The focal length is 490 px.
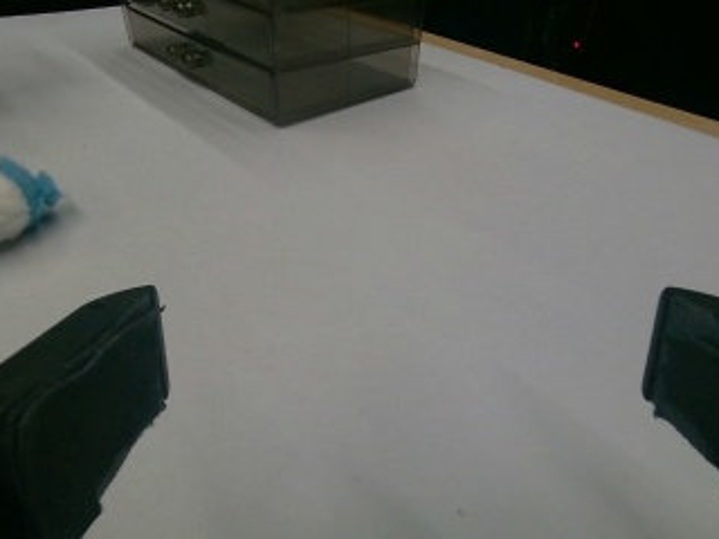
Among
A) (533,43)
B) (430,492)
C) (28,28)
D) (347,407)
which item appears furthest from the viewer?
(533,43)

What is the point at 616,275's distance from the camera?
214mm

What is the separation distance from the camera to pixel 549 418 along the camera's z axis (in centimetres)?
15.5

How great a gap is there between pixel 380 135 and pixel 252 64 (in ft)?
0.308

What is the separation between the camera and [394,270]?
21.0 cm

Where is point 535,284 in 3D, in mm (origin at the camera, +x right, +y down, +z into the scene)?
(75, 6, 207)

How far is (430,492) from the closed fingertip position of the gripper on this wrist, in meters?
0.061

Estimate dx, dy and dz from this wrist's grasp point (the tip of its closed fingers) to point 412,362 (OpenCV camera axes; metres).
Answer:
(0.009, 0.026, 0.059)

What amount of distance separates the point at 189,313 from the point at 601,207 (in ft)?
0.694

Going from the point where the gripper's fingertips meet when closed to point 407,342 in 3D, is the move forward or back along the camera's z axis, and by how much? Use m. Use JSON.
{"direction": "forward", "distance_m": 0.066}

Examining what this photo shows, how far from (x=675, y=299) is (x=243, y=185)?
22.2cm

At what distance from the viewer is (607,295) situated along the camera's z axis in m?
0.203

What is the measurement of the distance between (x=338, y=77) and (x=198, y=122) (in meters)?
0.098

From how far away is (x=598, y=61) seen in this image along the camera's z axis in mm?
1529

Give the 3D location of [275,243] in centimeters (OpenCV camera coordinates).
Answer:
(-3.8, -1.2, 22.1)

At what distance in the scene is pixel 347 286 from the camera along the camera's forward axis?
201 mm

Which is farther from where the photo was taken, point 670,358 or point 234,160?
point 234,160

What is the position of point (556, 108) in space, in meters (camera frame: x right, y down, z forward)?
(0.148, -0.121, 0.366)

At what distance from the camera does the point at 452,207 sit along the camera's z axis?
0.824 ft

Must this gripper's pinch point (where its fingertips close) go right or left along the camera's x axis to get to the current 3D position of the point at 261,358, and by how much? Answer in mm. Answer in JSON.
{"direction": "left", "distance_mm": 43}

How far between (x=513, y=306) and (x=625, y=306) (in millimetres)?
47

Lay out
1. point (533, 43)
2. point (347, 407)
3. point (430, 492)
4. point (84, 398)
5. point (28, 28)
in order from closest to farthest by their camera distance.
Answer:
point (84, 398) → point (430, 492) → point (347, 407) → point (28, 28) → point (533, 43)

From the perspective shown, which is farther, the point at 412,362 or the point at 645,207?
the point at 645,207

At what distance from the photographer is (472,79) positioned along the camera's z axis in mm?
411

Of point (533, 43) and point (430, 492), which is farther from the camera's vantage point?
point (533, 43)

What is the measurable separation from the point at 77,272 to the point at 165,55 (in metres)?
0.274

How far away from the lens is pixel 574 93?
0.394 metres
